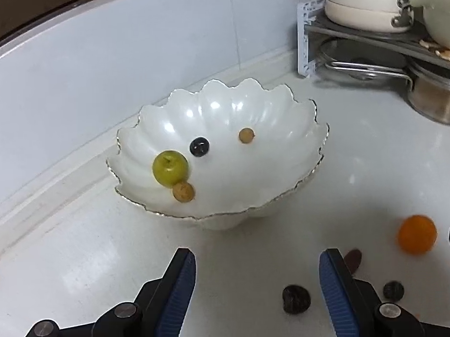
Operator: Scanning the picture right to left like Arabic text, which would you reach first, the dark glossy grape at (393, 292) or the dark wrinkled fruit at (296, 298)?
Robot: The dark glossy grape
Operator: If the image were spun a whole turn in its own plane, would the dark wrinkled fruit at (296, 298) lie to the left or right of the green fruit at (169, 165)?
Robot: Right
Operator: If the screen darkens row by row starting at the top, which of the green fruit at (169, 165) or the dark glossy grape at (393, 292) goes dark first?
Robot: The green fruit
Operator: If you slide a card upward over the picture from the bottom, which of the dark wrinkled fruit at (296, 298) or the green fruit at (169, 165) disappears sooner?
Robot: The dark wrinkled fruit
